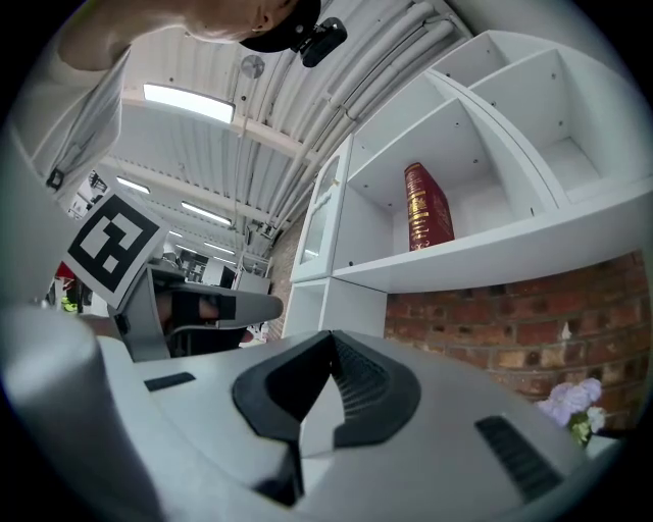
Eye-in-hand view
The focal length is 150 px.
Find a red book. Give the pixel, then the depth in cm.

<428, 207>, 27.6 cm

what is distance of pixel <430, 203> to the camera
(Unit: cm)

28.4

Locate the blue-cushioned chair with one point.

no blue-cushioned chair in this image

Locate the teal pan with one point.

not in this picture

